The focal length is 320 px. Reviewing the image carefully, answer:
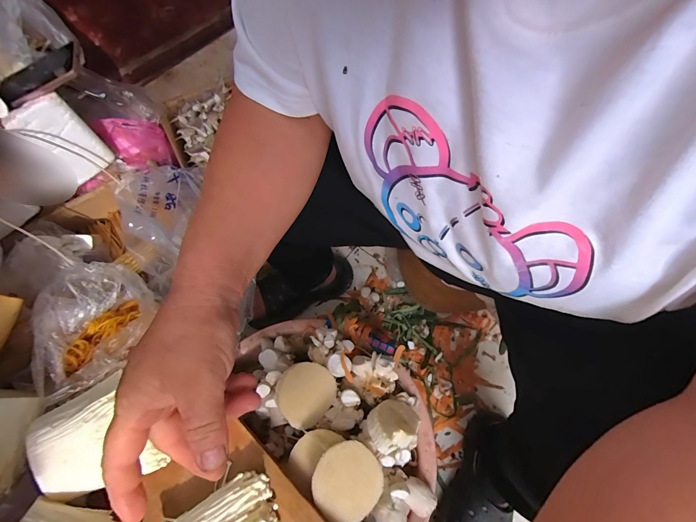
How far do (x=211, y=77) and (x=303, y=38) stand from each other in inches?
45.61

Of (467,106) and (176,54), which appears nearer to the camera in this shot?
(467,106)

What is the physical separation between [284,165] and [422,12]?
0.164 m

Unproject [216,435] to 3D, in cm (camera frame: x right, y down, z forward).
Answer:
(-8.1, 10.8, 20.0)

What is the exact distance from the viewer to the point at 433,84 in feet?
0.570

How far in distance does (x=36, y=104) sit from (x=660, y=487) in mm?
853

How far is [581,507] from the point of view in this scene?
0.183 m

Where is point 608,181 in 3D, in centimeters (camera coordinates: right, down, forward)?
(11.9, -3.7, 14.8)

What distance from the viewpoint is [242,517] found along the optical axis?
1.110ft

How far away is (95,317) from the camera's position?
0.434 metres

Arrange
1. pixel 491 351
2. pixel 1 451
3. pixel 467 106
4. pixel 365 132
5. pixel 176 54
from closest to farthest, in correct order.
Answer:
pixel 467 106, pixel 365 132, pixel 1 451, pixel 491 351, pixel 176 54

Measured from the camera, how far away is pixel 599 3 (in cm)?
13.5

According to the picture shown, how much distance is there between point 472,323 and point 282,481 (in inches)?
19.73

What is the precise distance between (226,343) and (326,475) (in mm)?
275

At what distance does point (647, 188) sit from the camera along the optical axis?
136mm

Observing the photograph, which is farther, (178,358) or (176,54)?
(176,54)

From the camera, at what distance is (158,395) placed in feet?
0.661

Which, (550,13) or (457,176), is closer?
(550,13)

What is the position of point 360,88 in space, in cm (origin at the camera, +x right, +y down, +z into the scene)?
(0.8, -11.1, 20.8)

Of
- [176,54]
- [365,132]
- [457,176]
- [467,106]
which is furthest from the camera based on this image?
[176,54]

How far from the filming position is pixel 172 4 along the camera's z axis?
106.6cm

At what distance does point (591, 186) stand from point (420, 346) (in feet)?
1.913

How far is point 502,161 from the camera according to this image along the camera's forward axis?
164 millimetres
